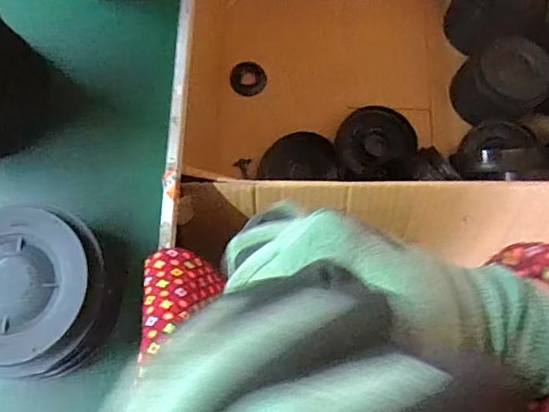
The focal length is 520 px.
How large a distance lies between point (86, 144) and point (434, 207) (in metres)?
0.323

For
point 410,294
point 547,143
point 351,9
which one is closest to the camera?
point 410,294

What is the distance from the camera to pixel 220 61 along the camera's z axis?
0.893 m

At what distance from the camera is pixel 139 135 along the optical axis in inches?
17.67

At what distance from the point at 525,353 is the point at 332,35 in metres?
0.807

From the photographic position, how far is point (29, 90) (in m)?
0.436

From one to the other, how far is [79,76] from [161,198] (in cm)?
13.4

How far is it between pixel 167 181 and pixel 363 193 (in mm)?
176

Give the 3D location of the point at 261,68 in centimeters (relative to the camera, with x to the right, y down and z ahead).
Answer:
(-2.3, -23.5, 88.2)

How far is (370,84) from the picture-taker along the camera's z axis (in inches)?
36.27

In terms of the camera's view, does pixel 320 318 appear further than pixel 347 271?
No

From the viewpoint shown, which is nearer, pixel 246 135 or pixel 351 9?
pixel 246 135

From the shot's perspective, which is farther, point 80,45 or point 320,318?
point 80,45

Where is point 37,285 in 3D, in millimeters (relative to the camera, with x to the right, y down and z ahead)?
(-166, 56, 353)

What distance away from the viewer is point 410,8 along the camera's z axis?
92.4 cm

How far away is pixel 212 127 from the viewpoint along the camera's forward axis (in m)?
0.850

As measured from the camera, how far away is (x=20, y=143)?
17.18 inches

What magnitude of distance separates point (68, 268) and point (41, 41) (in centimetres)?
22.2

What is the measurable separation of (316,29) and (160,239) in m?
0.639

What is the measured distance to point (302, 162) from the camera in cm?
81.4

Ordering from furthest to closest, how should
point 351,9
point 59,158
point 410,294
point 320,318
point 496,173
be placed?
point 351,9
point 496,173
point 59,158
point 410,294
point 320,318

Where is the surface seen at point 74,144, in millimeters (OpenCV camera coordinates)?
(-175, -54, 445)

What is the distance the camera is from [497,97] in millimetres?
815
